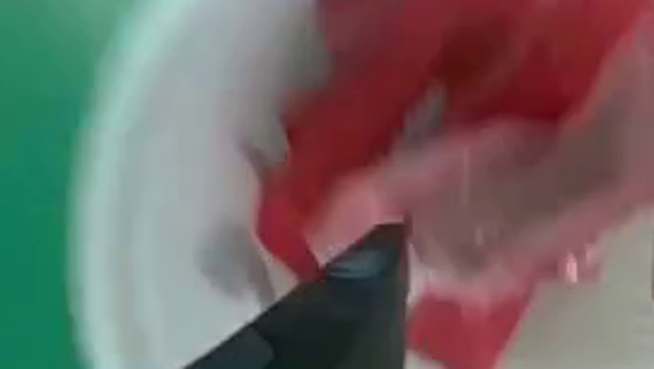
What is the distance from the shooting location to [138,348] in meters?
0.12

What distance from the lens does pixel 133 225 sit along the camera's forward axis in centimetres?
11.3

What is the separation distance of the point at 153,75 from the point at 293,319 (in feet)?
0.14

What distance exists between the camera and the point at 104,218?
0.11 metres

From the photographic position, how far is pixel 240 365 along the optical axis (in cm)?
7.0

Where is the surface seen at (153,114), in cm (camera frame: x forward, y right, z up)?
(10.8, -2.2, 0.9)

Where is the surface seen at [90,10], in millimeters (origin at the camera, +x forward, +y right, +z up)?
(216, -60, 45)

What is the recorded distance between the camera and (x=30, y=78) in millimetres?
222

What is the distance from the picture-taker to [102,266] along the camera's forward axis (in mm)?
111

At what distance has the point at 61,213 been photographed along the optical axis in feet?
0.76

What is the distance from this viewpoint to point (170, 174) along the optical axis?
4.67 inches

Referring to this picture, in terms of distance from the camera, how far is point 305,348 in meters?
0.07

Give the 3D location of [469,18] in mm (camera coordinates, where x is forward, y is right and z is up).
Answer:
(148, 27, 32)
